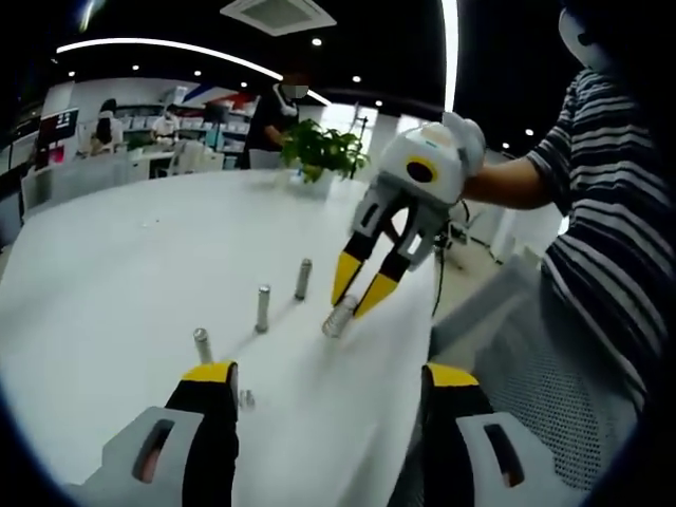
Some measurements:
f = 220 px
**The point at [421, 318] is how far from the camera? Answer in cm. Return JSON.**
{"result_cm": 32.2}

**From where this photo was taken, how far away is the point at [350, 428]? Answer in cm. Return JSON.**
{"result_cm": 15.3}

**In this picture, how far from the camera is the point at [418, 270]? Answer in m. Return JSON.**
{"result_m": 0.479}

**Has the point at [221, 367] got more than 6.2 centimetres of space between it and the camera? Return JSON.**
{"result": true}

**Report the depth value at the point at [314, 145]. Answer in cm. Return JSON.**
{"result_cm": 81.2}

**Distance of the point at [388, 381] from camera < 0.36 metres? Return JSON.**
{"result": true}

